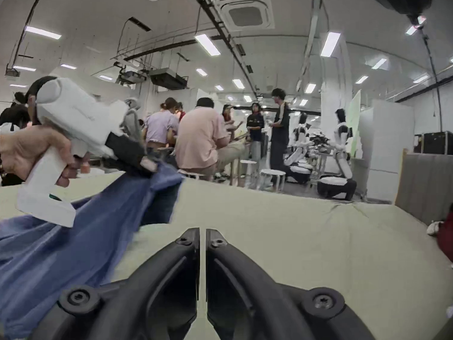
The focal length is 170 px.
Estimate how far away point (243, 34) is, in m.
5.19
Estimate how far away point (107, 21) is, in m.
4.24
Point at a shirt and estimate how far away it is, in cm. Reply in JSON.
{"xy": [202, 126], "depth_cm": 148.9}
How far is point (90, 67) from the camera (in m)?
5.58
